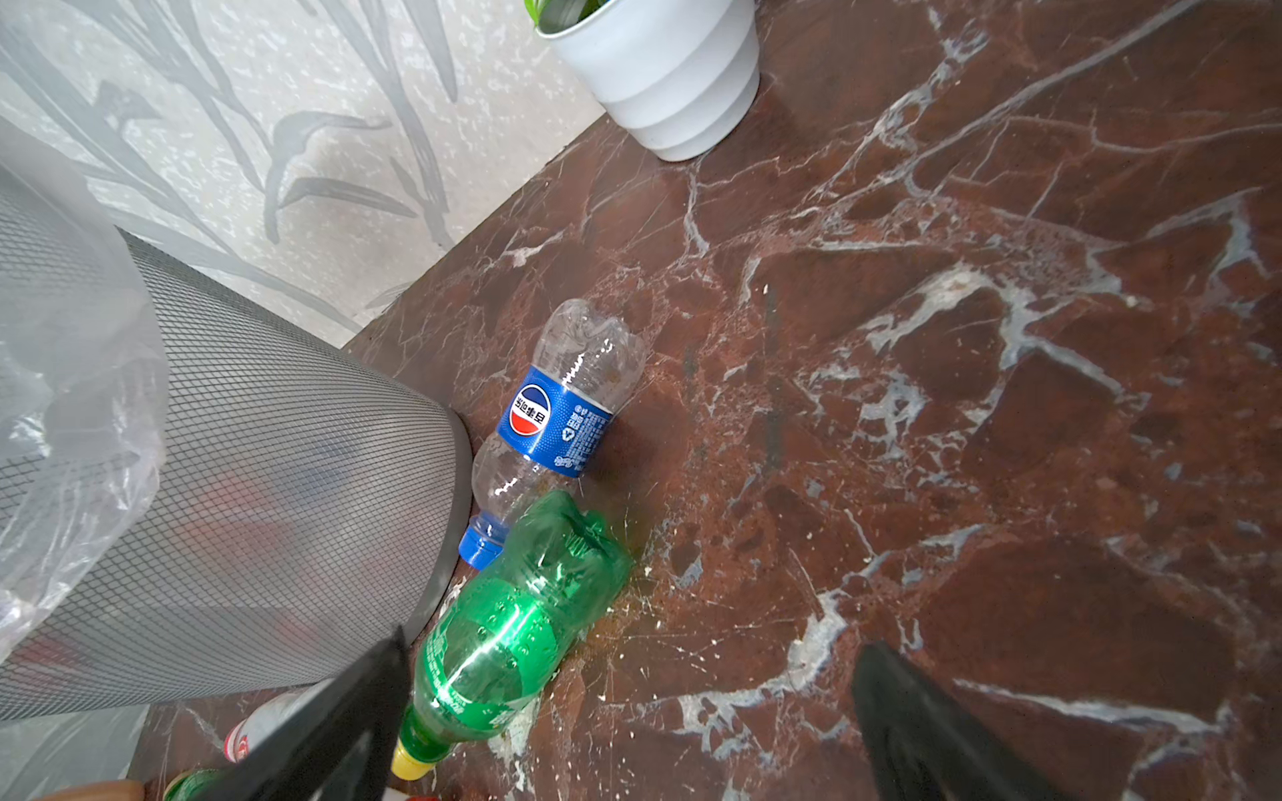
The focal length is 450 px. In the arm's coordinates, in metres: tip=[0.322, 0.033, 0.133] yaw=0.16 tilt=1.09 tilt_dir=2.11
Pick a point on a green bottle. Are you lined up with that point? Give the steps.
Green bottle: pixel (513, 625)
Spot straight below the gripper: (795, 664)
Error right in the image ≈ -0.111 m
Error up in the image ≈ 0.016 m
Image right, in the arm's axes = (cos(yaw), sin(yaw)) = (cos(0.16), sin(0.16)) = (0.987, 0.159)
Image up, in the arm's axes = (-sin(yaw), cos(yaw)) = (-0.159, 0.987)
Move = error right × image right + error up × image up = -0.111 × (0.987, 0.159) + 0.016 × (-0.159, 0.987) = (-0.112, -0.002) m
New position = tip + move = (0.322, 0.033) + (-0.112, -0.002) = (0.210, 0.031) m
Length of the move = √((-0.112)² + (-0.002)²) = 0.112 m
Lined up (within 0.02 m)? 0.112 ≥ 0.02, so no
